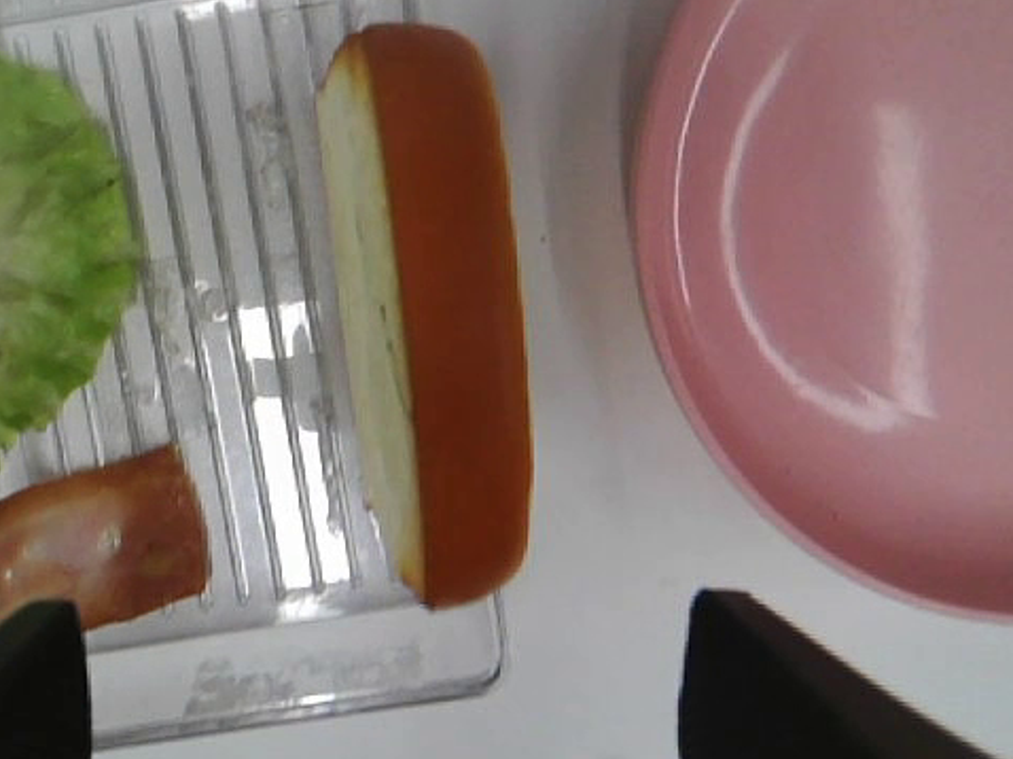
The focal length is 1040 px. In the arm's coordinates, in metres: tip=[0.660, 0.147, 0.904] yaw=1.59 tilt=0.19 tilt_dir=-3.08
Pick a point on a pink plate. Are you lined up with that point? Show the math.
Pink plate: pixel (848, 166)
Where the gripper would land: (378, 532)
Offset right in the image ≈ 0.123 m
Offset up in the image ≈ 0.067 m
Image right, in the arm's axes = (cos(yaw), sin(yaw)) = (cos(1.59), sin(1.59)) = (-0.019, 1.000)
Image up, in the arm's axes = (-sin(yaw), cos(yaw)) = (-1.000, -0.019)
Move = offset right · image right + offset up · image up = 0.123 · (-0.019, 1.000) + 0.067 · (-1.000, -0.019) = (-0.069, 0.122) m
New position = tip + move = (0.660, 0.147) + (-0.069, 0.122) = (0.591, 0.269) m
Distance to move = √((-0.069)² + 0.122²) = 0.140 m
Lined up (within 0.02 m)? 0.140 ≥ 0.02, so no
